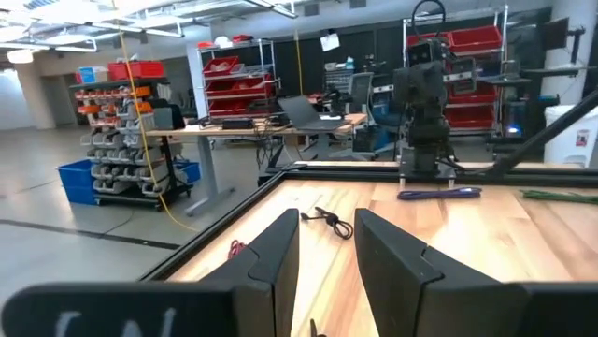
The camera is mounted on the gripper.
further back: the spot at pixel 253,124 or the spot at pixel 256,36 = spot at pixel 256,36
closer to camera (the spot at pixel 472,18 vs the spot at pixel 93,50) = spot at pixel 472,18
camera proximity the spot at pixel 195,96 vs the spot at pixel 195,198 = spot at pixel 195,198
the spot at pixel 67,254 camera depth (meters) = 2.39
